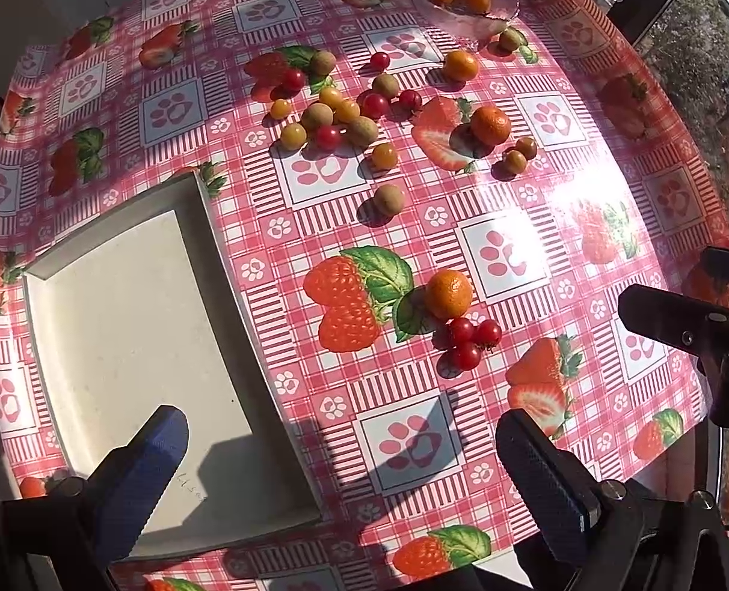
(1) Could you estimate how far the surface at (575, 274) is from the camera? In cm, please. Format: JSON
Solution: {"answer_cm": 30.7}
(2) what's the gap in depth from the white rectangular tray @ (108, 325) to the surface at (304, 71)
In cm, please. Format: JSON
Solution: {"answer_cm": 5.1}
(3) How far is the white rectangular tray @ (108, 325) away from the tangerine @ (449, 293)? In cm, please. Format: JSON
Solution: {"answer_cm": 29.2}
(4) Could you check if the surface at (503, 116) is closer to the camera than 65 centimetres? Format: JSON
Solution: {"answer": true}
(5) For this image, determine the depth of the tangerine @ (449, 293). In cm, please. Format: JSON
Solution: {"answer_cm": 26.4}
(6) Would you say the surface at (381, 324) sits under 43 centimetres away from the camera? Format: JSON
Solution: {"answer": true}
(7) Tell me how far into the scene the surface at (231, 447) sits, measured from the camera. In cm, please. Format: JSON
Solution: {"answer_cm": 26.7}
